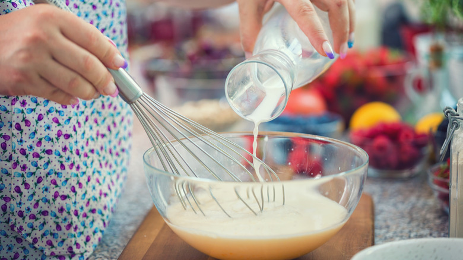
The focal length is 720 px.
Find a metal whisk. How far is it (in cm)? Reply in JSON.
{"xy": [196, 150], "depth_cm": 70.2}
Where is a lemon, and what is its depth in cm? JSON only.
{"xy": [373, 115], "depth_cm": 98.9}
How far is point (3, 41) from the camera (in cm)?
56.5
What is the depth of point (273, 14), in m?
0.73
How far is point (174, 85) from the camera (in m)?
1.06
